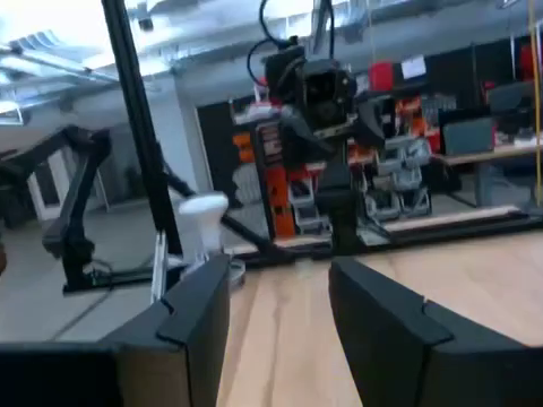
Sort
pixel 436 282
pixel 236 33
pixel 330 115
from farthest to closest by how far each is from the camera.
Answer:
1. pixel 236 33
2. pixel 436 282
3. pixel 330 115

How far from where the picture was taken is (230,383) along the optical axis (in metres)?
0.41

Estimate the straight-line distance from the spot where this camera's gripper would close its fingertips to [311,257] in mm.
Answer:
623

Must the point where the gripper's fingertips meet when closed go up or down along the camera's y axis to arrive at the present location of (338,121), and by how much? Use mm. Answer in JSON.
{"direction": "up", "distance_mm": 126}

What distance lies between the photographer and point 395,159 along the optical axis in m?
2.20

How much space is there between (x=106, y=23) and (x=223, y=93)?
4.42m

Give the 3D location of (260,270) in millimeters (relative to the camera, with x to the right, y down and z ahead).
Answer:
(-23, 134, 727)

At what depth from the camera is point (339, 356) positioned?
1.391 ft

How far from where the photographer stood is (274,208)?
2768mm

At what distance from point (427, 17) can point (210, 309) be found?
5583 millimetres

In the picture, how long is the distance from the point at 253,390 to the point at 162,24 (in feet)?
15.32

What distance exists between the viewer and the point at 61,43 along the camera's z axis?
4367mm

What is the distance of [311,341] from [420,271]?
0.24 meters

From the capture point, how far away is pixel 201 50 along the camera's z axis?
473.1 cm

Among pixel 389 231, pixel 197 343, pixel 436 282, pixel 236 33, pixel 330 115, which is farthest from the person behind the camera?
pixel 236 33

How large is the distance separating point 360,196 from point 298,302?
27.5 centimetres

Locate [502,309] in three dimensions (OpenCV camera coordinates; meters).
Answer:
(0.281, 0.129, 0.465)

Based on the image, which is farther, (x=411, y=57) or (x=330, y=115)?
(x=411, y=57)

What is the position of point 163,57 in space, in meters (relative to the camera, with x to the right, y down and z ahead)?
(-1.470, -1.985, 4.865)

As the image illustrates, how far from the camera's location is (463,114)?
83.09 inches

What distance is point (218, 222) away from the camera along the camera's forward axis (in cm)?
66.8

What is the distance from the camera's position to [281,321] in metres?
0.52

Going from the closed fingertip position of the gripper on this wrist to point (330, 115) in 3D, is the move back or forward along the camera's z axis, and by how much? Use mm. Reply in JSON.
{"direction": "forward", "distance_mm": 373}

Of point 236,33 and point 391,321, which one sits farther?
point 236,33

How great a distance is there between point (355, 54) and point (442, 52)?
1.06 metres

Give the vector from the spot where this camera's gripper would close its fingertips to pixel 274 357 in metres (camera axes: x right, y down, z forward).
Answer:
(0.001, 0.167, 0.331)

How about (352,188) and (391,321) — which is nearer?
(391,321)
